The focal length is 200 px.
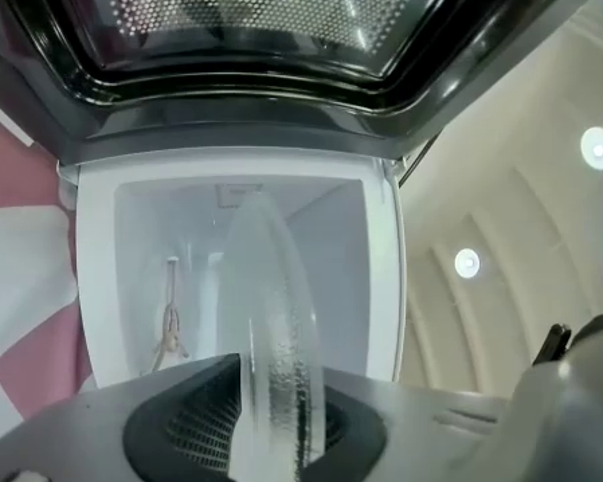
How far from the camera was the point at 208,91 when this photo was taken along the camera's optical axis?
2.89 inches

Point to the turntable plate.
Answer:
(267, 304)

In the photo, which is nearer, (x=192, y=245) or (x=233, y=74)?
(x=233, y=74)

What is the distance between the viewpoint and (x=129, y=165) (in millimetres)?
98

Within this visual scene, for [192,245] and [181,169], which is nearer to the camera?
[181,169]

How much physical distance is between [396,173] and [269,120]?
11.3 cm

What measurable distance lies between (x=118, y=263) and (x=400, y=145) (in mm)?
203

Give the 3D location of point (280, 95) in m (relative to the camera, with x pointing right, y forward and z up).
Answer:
(-0.007, 0.085, 0.068)

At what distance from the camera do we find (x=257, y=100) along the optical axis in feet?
0.276

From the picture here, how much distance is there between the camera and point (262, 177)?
0.133 metres

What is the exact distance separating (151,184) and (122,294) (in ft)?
0.252

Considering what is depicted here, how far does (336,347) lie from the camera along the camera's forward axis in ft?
0.628

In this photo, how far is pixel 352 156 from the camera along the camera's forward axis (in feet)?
0.511

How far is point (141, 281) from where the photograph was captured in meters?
0.131

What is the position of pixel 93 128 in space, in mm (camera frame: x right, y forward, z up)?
(-97, 61, 61)

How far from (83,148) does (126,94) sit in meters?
0.046

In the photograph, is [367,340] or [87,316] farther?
[367,340]

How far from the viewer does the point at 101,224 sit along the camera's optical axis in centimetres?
9.0
